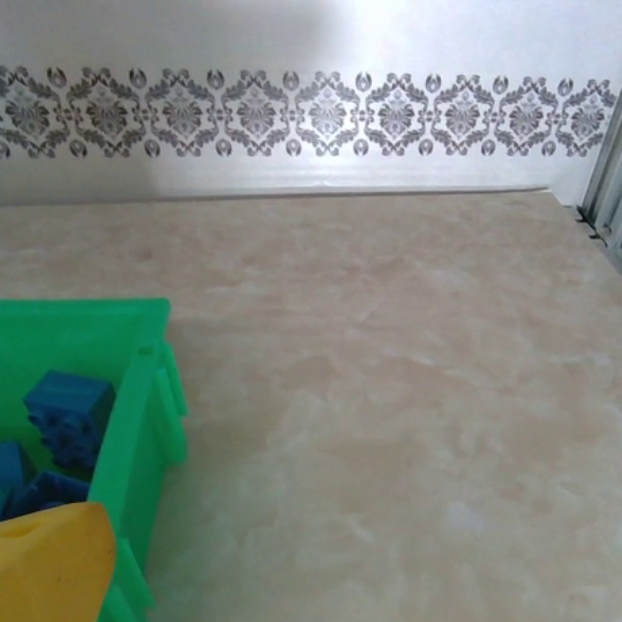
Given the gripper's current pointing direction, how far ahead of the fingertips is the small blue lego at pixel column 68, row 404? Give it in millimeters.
~125 millimeters.
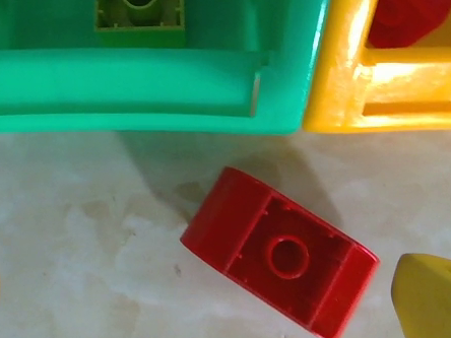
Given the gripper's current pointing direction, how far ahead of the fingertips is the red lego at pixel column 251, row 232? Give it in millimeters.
~32 millimeters.
